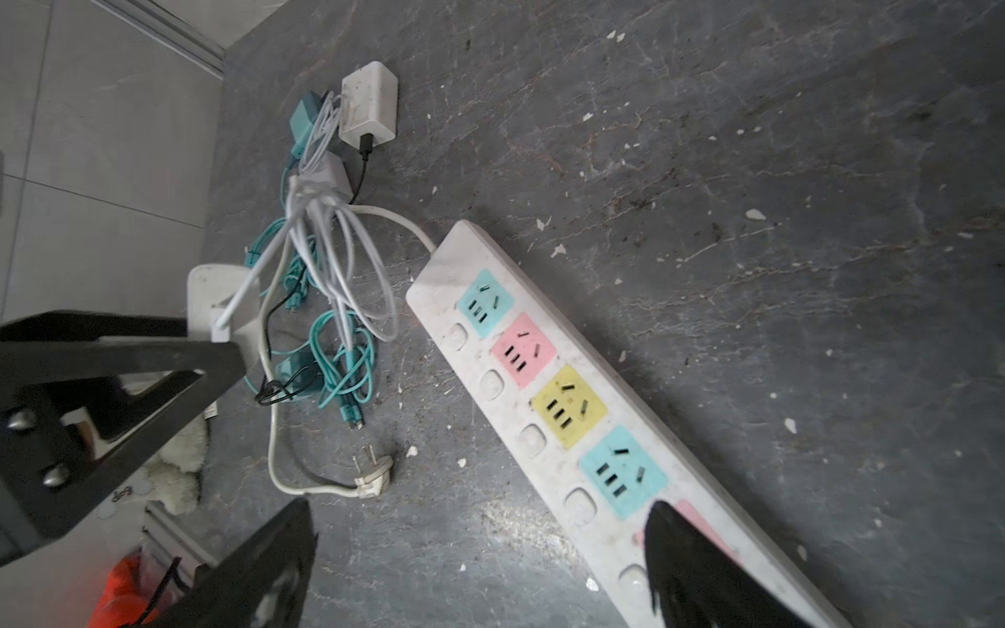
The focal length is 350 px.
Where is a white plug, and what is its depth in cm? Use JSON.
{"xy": [368, 114], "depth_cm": 32.6}
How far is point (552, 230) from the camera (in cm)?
25.5
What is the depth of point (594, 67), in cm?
24.9
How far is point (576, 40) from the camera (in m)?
0.26
